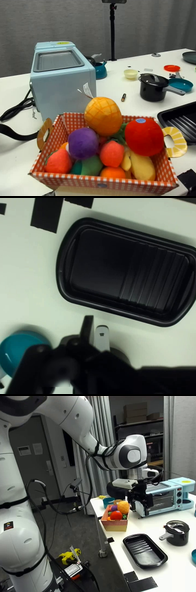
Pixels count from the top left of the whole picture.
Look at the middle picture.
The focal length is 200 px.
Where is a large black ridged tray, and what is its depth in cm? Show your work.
Location: (129, 271)
Edges: (116, 314), (139, 231)
Span in pixels = √((139 - 116)² + (314 - 231)²) = 86 px
Actual span ≈ 15.1 cm
Distance = focal length × actual span / span in pixels = 200 × 15.1 / 86 = 35.1 cm
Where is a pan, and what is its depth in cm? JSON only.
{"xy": [17, 351], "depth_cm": 43.7}
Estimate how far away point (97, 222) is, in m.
0.331
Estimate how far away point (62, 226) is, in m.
0.362
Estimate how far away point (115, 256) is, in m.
0.367
